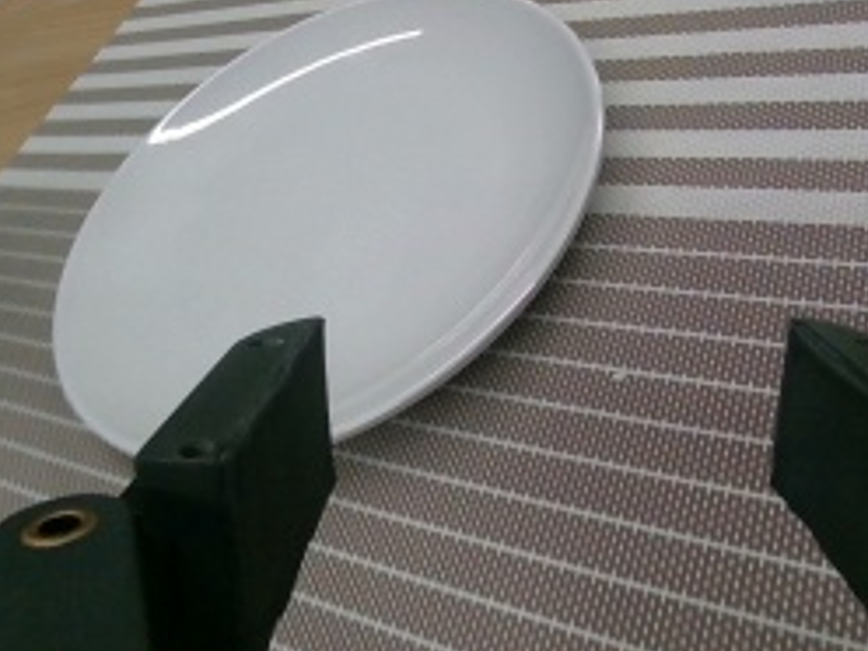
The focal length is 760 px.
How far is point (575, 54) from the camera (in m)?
0.24
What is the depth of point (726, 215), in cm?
21.0
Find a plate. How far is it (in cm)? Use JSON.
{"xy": [355, 187], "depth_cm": 26.9}
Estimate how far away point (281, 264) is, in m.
0.26
